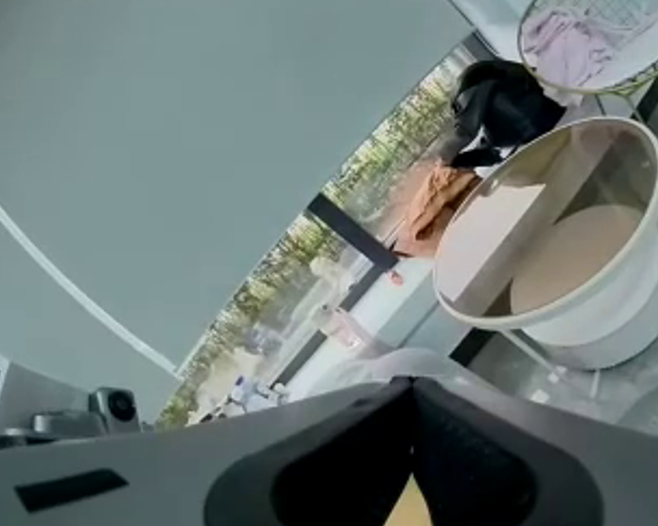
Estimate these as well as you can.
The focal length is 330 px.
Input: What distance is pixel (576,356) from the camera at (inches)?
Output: 24.5 in.
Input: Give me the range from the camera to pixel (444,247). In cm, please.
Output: 88.6 cm.
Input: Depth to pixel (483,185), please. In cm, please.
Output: 89.3 cm.
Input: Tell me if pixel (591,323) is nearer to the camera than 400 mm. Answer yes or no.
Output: No.
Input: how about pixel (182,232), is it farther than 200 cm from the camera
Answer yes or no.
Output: No.
